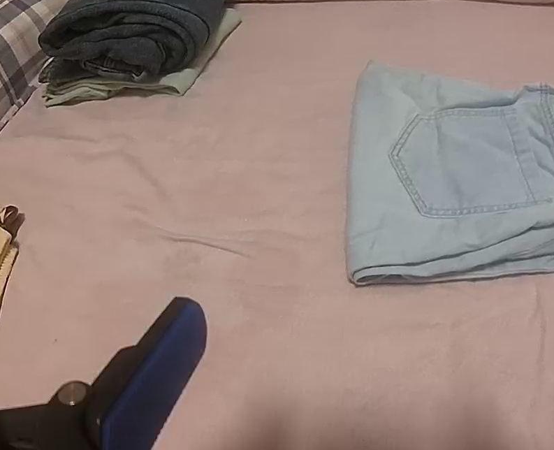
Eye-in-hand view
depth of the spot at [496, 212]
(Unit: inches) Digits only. 10.2
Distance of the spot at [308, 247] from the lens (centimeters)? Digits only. 29.4
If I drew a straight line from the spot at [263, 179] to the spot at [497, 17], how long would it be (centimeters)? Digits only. 38.1
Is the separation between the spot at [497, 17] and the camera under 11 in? no
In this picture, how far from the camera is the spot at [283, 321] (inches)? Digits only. 10.4
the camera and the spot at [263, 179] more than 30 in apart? no
